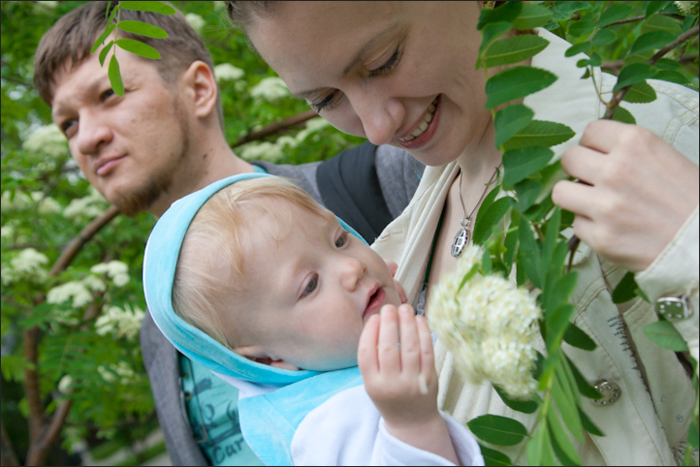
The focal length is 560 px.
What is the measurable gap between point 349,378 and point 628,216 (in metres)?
0.82

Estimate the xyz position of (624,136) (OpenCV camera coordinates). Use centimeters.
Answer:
(44, -16, 90)

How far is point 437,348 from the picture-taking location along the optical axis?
1475mm

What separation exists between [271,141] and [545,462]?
12.5ft

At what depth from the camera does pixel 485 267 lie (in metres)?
0.92

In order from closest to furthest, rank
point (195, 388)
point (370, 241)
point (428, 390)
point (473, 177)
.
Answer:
point (428, 390)
point (473, 177)
point (370, 241)
point (195, 388)

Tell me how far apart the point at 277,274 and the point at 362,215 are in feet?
3.28

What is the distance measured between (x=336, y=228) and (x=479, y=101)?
0.52m

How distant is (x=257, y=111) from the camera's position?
13.4 ft

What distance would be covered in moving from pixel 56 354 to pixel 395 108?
121 inches

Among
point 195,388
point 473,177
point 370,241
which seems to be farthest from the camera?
point 195,388

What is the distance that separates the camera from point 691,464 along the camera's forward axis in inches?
35.6

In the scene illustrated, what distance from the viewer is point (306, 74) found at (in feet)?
4.20

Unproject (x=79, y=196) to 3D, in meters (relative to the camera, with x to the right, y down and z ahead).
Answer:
(-2.37, -0.33, 4.91)

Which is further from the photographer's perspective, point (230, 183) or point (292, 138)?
point (292, 138)

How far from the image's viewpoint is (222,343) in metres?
1.50

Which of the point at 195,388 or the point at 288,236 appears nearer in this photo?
the point at 288,236

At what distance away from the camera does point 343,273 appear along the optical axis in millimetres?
1444

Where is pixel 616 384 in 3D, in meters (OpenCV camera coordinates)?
(0.53, 0.30, 1.11)

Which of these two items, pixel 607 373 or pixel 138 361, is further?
pixel 138 361

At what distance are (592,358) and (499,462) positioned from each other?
279 mm

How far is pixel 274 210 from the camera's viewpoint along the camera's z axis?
4.97 ft

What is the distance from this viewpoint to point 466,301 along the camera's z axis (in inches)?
34.9
